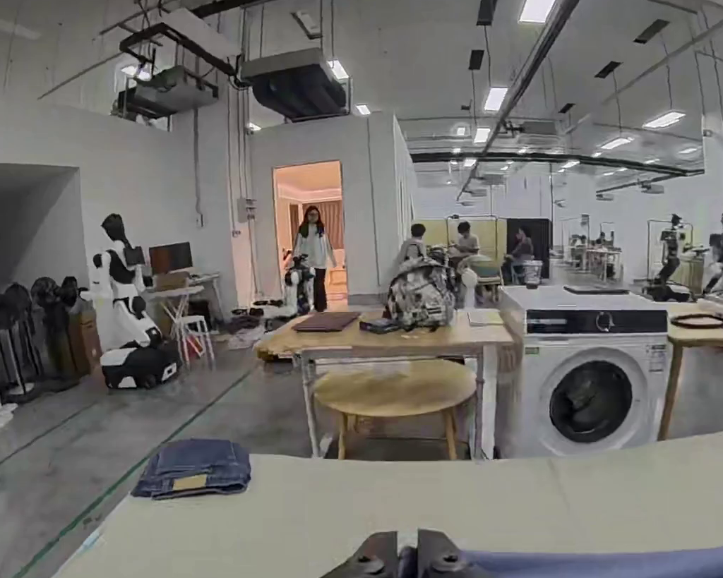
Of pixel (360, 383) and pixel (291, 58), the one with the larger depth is pixel (291, 58).
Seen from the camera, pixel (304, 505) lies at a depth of 74 cm.
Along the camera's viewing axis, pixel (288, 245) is 682 cm out.
